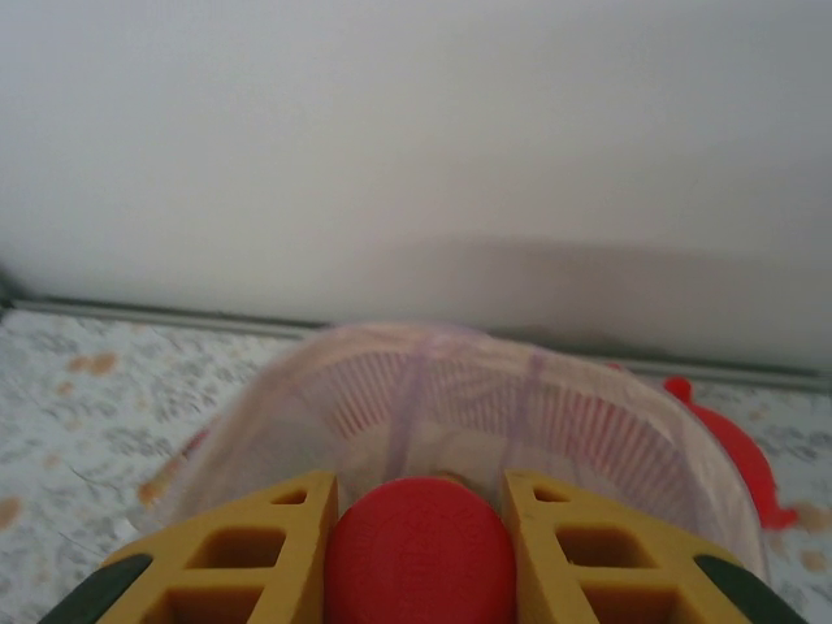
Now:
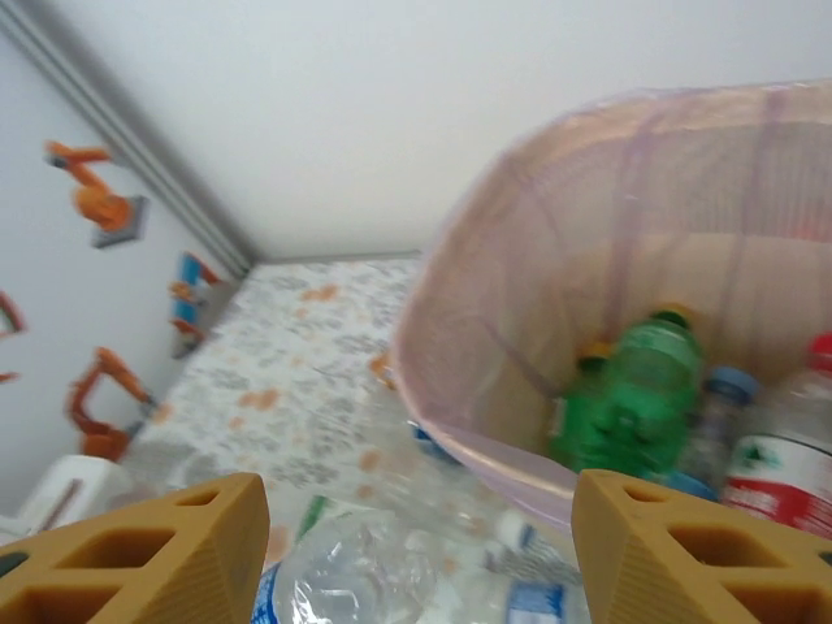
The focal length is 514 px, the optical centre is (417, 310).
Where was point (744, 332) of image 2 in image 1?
hidden
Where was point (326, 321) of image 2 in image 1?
[97, 405]
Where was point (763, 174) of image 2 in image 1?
[528, 411]
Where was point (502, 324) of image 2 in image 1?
hidden
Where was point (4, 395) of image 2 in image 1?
out of view
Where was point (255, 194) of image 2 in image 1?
[4, 232]
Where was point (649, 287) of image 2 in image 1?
[431, 459]
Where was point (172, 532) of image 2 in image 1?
on the gripper
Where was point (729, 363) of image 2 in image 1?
hidden
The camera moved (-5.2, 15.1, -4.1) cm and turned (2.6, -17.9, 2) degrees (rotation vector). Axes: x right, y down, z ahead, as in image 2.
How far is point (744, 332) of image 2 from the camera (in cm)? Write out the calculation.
Same point in image 1: hidden, so can't triangulate
Depth by eye ≈ 39.8 cm
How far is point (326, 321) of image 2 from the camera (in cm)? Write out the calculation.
Same point in image 1: (97, 405)
Lens distortion: small
Without the rotation = (97, 405) rotated by (-2.6, 17.9, -2) degrees = (290, 423)
Parallax in y = 423 − 321 = 102 px
Pixels from centre = 423 − 310 = 113 px
Depth = (focal length × move down − pixels from centre × move ahead) / parallax = (514 × 15.1 − 113 × (-4.1)) / 102 = (7761.4 − (-463.3)) / 102 = 8224.7 / 102 = 80.6 cm
